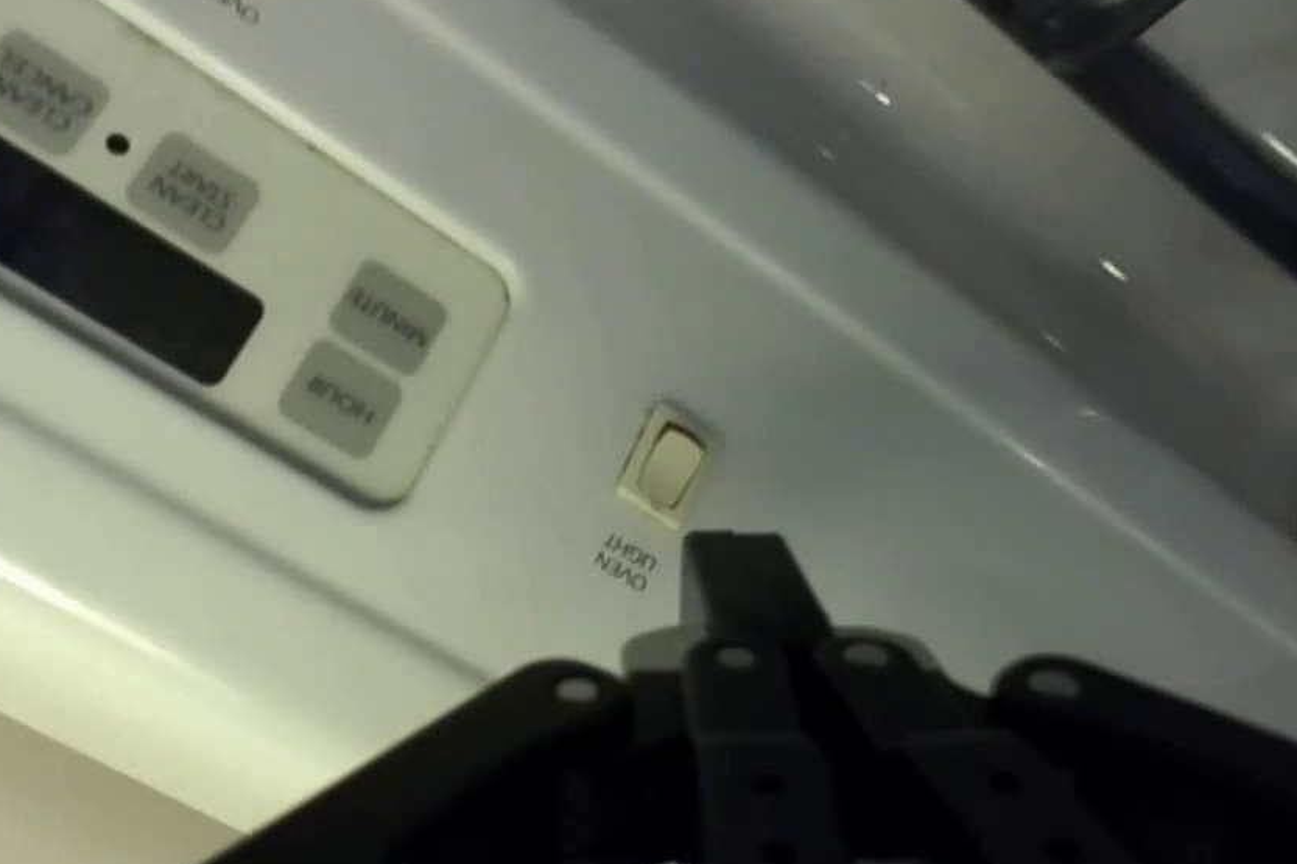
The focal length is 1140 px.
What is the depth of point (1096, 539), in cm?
26.4
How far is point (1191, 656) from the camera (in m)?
0.268
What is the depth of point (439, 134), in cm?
21.8
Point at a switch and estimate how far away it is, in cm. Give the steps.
Pixel: (660, 481)
Edges: (644, 512), (690, 418)
Size in the image = sqrt((690 - 644)**2 + (512 - 418)**2) = 105 px
Real size ~ 2.1 cm
Depth = focal length * real size / size in the image = 1140 * 2.1 / 105 = 22.8 cm
